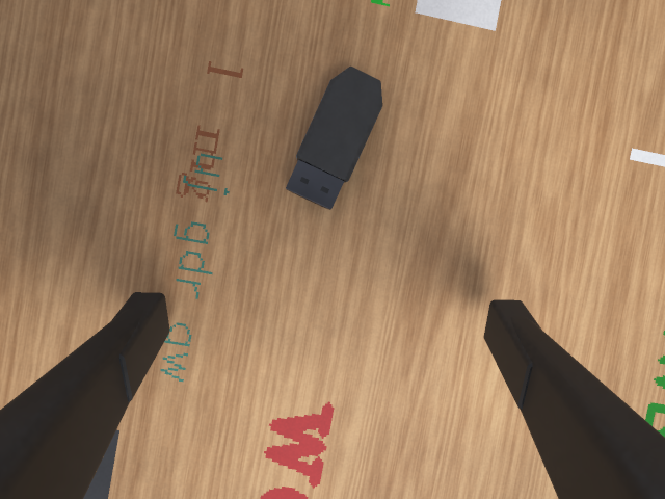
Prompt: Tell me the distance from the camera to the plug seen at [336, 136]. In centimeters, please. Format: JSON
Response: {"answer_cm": 12.8}

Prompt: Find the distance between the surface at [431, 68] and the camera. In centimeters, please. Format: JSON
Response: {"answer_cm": 13.7}

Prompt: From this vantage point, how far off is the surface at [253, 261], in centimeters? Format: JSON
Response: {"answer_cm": 13.5}

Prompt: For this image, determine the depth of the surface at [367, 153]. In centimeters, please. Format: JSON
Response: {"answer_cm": 13.7}

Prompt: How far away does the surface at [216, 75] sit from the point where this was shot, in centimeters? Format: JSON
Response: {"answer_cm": 13.2}

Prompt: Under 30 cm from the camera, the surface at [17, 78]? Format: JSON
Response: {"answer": true}

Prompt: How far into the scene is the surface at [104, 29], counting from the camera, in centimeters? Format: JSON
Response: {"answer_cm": 12.9}

